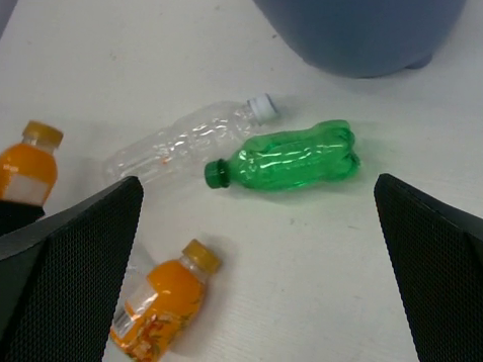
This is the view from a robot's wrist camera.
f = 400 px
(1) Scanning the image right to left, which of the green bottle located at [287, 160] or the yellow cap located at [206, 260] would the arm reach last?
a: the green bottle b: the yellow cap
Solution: b
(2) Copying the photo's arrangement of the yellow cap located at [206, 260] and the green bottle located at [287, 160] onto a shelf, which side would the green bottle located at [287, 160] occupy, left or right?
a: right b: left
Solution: a
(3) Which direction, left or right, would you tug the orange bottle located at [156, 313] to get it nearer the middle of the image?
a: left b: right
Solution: b
